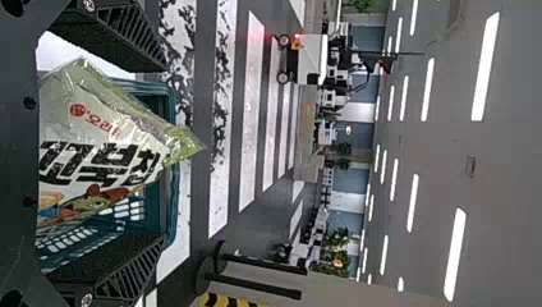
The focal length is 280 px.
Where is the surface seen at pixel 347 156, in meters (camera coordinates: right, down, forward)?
(3.813, 0.226, 13.947)

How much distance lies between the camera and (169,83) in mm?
1763

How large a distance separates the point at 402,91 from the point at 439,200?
487.9cm

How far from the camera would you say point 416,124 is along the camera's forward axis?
6.36 metres

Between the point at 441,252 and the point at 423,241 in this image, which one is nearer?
the point at 441,252

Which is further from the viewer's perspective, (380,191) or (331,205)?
(331,205)

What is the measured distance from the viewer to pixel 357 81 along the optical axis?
13.57 meters

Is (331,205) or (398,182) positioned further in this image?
(331,205)

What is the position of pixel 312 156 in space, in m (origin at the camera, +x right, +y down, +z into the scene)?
(1.247, 0.136, 8.384)

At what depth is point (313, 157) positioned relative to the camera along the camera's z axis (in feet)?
27.12

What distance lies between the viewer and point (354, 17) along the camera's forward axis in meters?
13.29

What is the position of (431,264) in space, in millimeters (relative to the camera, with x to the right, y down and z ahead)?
(2592, 1813, 4447)

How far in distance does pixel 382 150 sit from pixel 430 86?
5.60 m

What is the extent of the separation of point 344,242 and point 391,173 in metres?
3.29

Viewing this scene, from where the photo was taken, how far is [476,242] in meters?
3.15

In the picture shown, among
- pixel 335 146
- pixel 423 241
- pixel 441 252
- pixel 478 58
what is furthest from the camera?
pixel 335 146

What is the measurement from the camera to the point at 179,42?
1.82 metres

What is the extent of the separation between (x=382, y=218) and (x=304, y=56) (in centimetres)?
703.9

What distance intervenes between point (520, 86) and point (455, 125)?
4.834ft

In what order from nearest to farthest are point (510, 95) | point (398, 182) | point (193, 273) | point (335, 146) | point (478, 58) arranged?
1. point (193, 273)
2. point (510, 95)
3. point (478, 58)
4. point (398, 182)
5. point (335, 146)

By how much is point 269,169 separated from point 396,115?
6.13 metres

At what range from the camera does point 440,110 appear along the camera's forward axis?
15.944 feet

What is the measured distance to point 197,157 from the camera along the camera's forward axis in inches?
86.44
